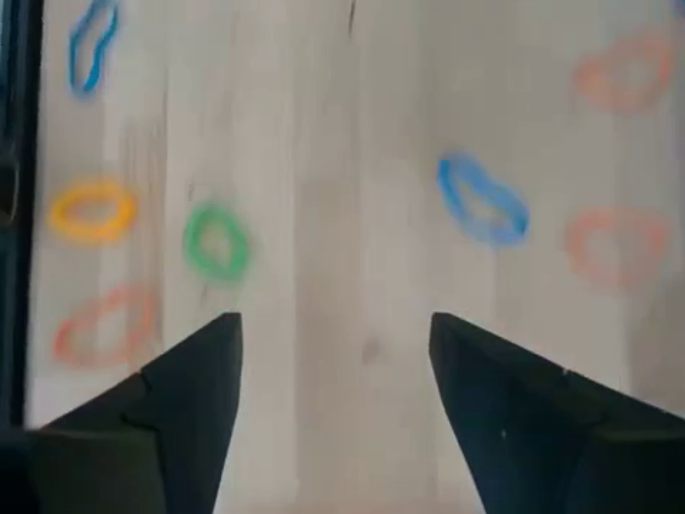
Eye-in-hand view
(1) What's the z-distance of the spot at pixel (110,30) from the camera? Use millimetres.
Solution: 329 mm or so.
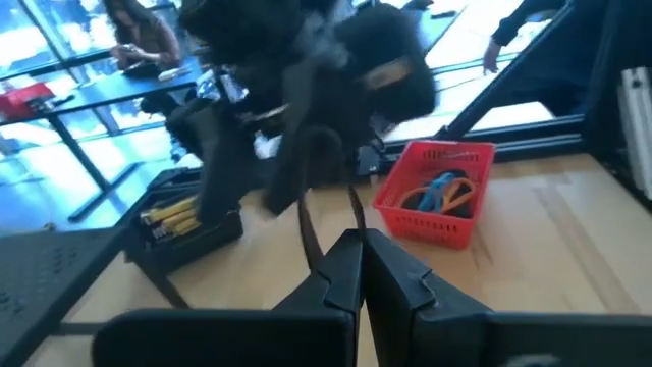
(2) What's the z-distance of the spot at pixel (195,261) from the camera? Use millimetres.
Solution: 457 mm or so.
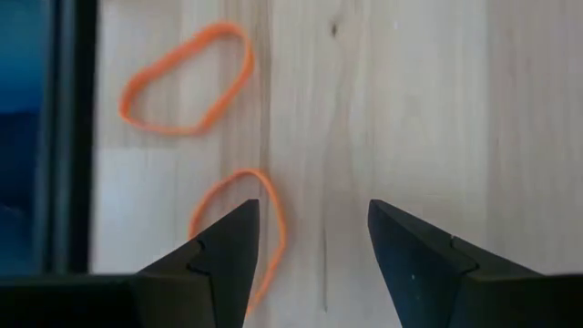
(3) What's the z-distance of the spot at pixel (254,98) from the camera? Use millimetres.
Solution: 140 mm or so.
